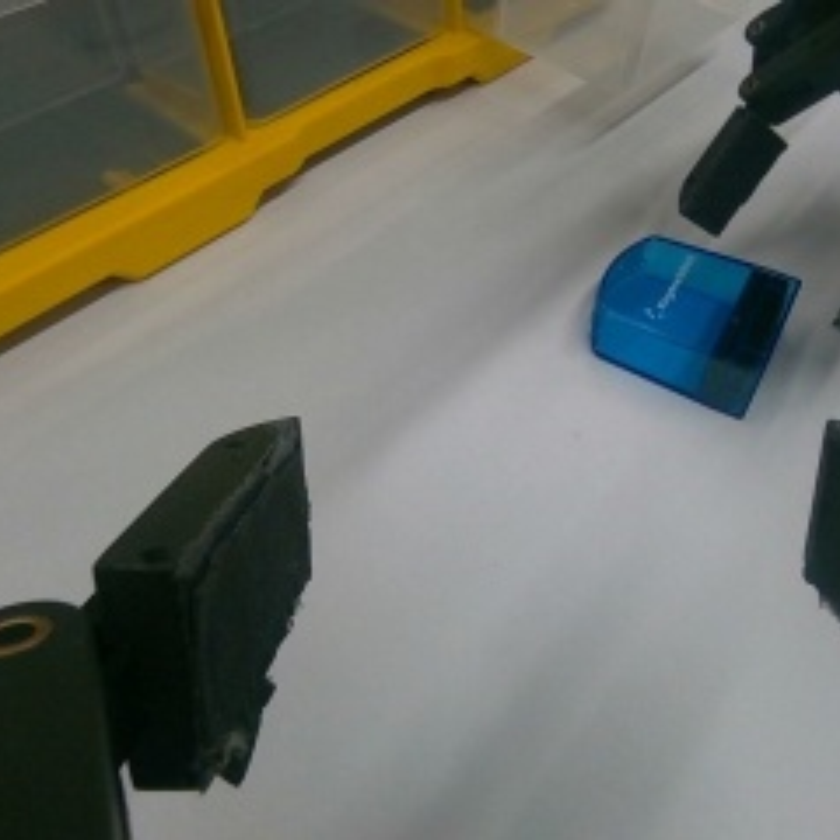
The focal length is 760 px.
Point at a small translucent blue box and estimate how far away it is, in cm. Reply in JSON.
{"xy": [694, 323], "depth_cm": 23.9}
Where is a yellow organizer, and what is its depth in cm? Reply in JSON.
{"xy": [15, 264], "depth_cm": 23.6}
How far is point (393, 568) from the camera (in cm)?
20.3
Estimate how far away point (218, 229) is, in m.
0.28
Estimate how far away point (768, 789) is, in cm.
17.2
